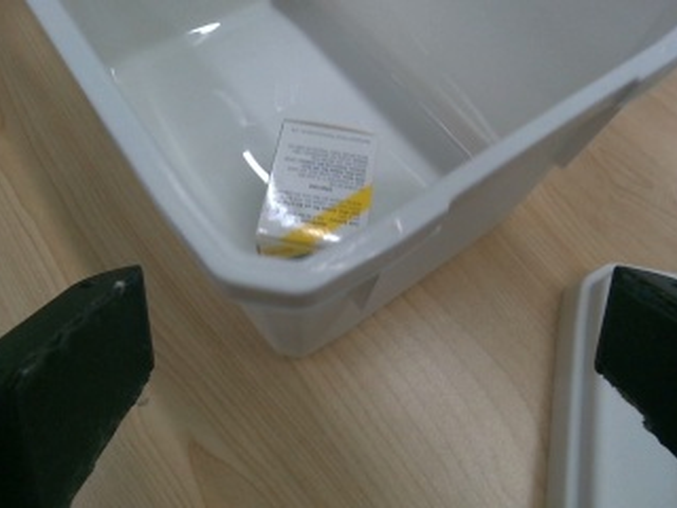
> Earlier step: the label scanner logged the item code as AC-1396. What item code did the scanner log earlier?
AC-1396
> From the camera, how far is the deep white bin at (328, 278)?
97 mm.
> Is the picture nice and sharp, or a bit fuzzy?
It's a bit soft and blurry, so fine details are hard to make out.
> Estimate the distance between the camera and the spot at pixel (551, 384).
221 mm.
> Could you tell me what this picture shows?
A small printed box with a yellow stripe sits inside a white plastic bin on a wooden surface, with dark gripper fingers at the left and right edges and part of another pale object at the lower right.
